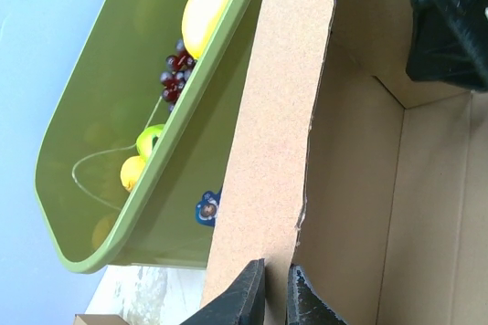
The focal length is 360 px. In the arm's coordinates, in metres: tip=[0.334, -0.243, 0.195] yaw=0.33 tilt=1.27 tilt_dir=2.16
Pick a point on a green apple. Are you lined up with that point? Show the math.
Green apple: at (143, 149)
Spot straight below the gripper: (425, 299)
Offset right in the picture ≈ -0.287 m
Offset up in the picture ≈ 0.187 m
Picture right, in the arm's axes = (cos(yaw), sin(yaw)) = (cos(0.33), sin(0.33)) = (0.946, 0.324)
Picture up, in the arm's axes = (-sin(yaw), cos(yaw)) = (-0.324, 0.946)
Move = offset right × picture right + offset up × picture up = -0.287 × (0.946, 0.324) + 0.187 × (-0.324, 0.946) = (-0.332, 0.084) m
Target = tip + move = (0.334, -0.243) + (-0.332, 0.084) = (0.002, -0.159) m
Distance to move = √((-0.332)² + 0.084²) = 0.342 m
Lined up (within 0.02 m)? 0.342 ≥ 0.02, so no
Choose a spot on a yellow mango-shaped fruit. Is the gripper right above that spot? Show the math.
Yellow mango-shaped fruit: at (206, 5)
Spot straight below the gripper: (425, 299)
Offset right in the picture ≈ -0.150 m
Offset up in the picture ≈ 0.302 m
Picture right, in the arm's axes = (cos(yaw), sin(yaw)) = (cos(0.33), sin(0.33)) = (0.946, 0.324)
Picture up, in the arm's axes = (-sin(yaw), cos(yaw)) = (-0.324, 0.946)
Move = offset right × picture right + offset up × picture up = -0.150 × (0.946, 0.324) + 0.302 × (-0.324, 0.946) = (-0.240, 0.237) m
Target = tip + move = (0.334, -0.243) + (-0.240, 0.237) = (0.094, -0.006) m
Distance to move = √((-0.240)² + 0.237²) = 0.337 m
Lined up (within 0.02 m)? 0.337 ≥ 0.02, so no
